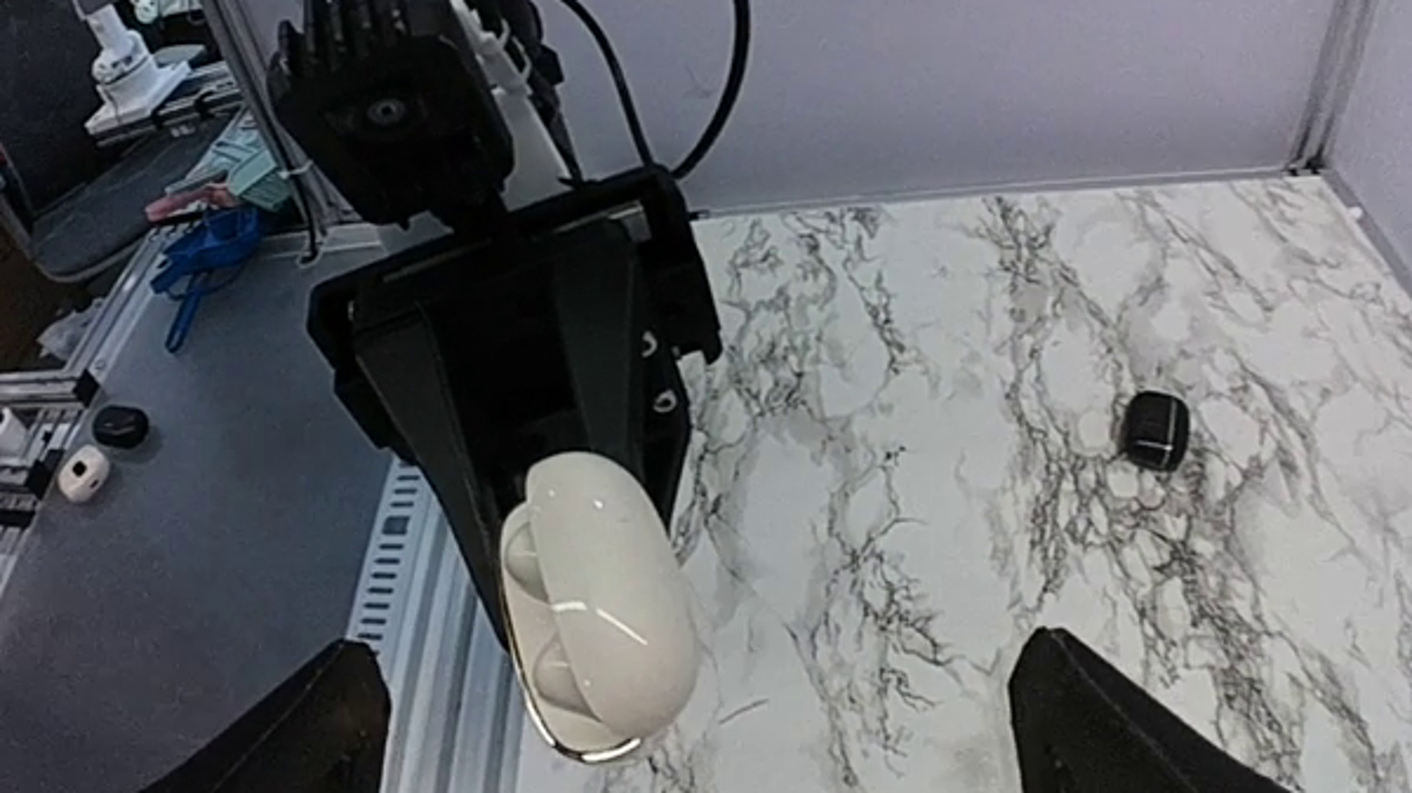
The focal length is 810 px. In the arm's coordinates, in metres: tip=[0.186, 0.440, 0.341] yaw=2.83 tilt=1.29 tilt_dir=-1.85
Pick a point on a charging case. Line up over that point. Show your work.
Charging case: pixel (603, 638)
Going straight down, the gripper lands: below the picture
Error right in the picture ≈ -0.018 m
Error up in the picture ≈ 0.015 m
Picture right, in the arm's axes = (cos(yaw), sin(yaw)) = (cos(2.83), sin(2.83)) = (-0.952, 0.307)
Picture up, in the arm's axes = (-sin(yaw), cos(yaw)) = (-0.307, -0.952)
Move = error right · picture right + error up · picture up = -0.018 · (-0.952, 0.307) + 0.015 · (-0.307, -0.952) = (0.013, -0.020) m
Goal = tip + move = (0.186, 0.440) + (0.013, -0.020) = (0.199, 0.420) m
Distance to move = √(0.013² + (-0.020)²) = 0.024 m
Lined up before moving (within 0.02 m)? 0.024 ≥ 0.02, so no
